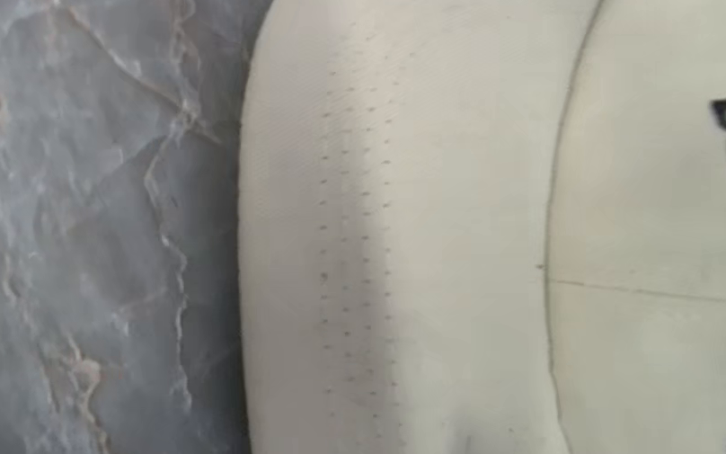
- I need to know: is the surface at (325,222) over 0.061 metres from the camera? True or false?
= True
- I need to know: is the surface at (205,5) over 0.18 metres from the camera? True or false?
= False
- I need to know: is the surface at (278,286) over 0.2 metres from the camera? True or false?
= False
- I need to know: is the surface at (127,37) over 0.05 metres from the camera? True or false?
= True
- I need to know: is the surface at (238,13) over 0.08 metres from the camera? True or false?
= True
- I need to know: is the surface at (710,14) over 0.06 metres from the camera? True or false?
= True
